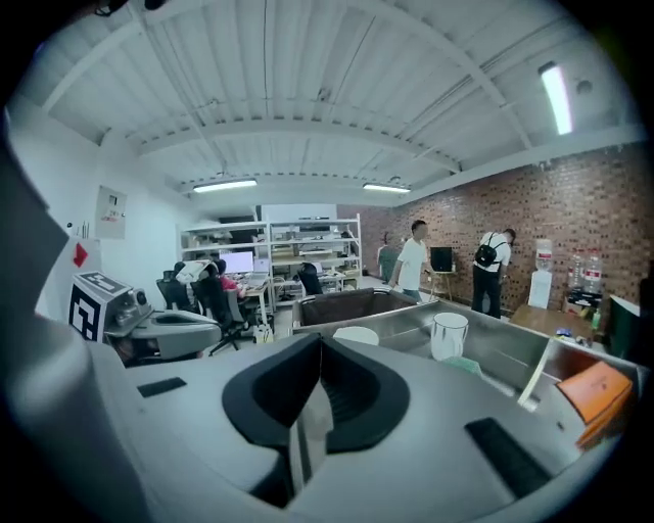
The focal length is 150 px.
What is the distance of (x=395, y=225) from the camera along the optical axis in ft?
13.89

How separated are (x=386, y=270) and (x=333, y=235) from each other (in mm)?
2284

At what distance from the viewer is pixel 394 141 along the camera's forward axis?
5.841ft

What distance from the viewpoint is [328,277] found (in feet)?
9.01

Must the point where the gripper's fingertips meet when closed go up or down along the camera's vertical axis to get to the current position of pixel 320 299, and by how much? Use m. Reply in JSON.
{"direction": "down", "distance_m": 0.118}

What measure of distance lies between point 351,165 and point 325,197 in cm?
102.7

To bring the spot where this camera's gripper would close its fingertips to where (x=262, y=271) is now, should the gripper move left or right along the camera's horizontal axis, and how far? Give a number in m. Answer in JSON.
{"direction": "left", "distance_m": 0.958}

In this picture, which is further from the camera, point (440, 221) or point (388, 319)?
point (440, 221)

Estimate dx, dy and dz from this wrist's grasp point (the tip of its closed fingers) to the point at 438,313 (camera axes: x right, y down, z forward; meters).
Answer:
(0.348, 0.107, 0.270)

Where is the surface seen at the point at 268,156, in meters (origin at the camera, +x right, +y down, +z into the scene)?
(-0.901, -1.692, 2.207)

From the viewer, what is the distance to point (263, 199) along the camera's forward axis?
3.25 meters

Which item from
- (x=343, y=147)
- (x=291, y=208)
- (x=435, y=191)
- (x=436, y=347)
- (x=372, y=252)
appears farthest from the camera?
(x=372, y=252)

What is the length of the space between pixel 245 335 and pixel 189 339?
2.41 metres

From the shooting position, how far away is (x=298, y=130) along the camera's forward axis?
150.2cm

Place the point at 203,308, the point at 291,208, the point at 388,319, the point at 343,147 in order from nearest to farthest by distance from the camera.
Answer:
the point at 388,319 < the point at 203,308 < the point at 343,147 < the point at 291,208

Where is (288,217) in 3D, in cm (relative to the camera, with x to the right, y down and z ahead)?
(-106.4, -130.6, 467.0)

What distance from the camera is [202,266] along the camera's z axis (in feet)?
4.36

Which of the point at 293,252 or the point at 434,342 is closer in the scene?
the point at 434,342

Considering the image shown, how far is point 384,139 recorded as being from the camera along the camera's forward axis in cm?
174.5

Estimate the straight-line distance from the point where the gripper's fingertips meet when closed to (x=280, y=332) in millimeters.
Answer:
2409

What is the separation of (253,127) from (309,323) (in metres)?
2.10

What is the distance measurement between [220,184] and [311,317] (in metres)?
2.62

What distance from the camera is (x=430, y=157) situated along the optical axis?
1930 millimetres

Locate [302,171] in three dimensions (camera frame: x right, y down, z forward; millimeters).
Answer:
(-394, -1757, 2833)

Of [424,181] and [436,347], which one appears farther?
[424,181]

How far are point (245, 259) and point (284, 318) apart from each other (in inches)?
48.93

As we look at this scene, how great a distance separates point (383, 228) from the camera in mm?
4790
